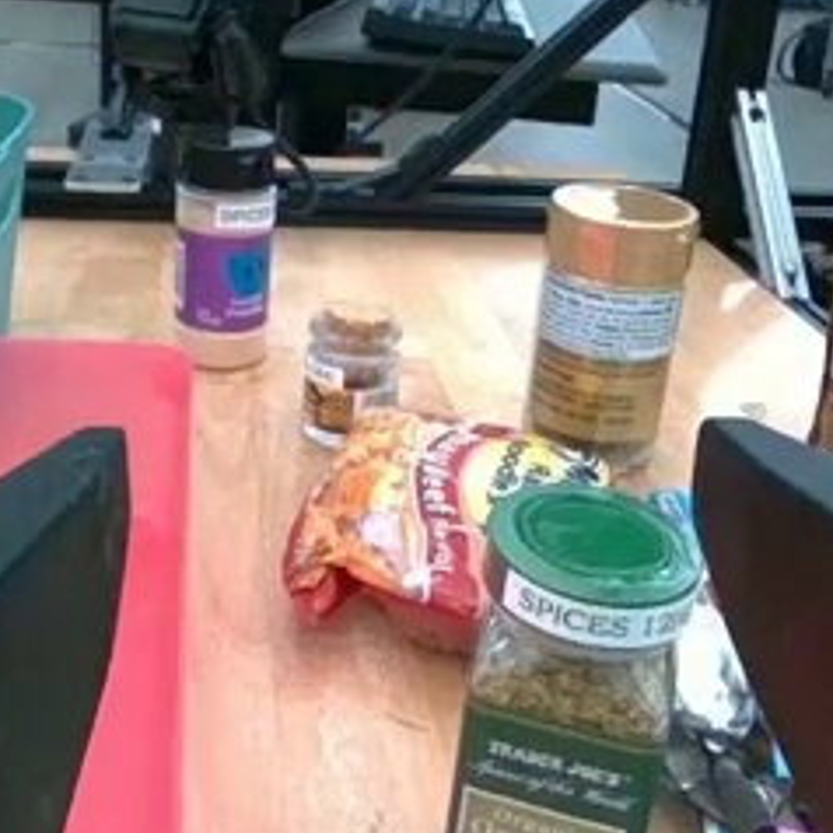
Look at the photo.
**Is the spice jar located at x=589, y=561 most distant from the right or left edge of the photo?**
left

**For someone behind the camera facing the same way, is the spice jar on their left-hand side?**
no

